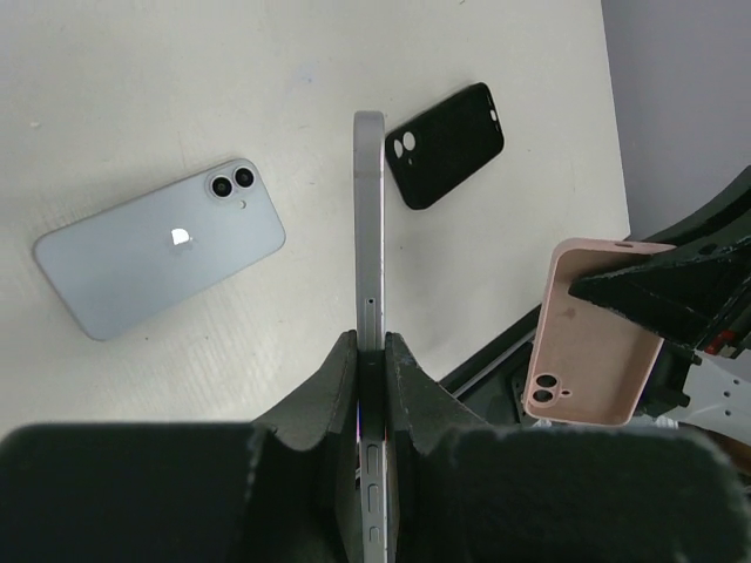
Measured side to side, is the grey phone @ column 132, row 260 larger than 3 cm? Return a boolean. true
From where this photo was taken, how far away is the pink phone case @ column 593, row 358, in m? The pink phone case @ column 593, row 358 sits about 0.336 m away.
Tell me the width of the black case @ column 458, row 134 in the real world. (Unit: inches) Somewhere near 3.0 in.
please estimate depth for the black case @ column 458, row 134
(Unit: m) 0.452 m, roughly.
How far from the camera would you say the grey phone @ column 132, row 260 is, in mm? That's 285 mm.
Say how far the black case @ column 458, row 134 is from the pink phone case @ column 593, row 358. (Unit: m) It comes to 0.247 m.
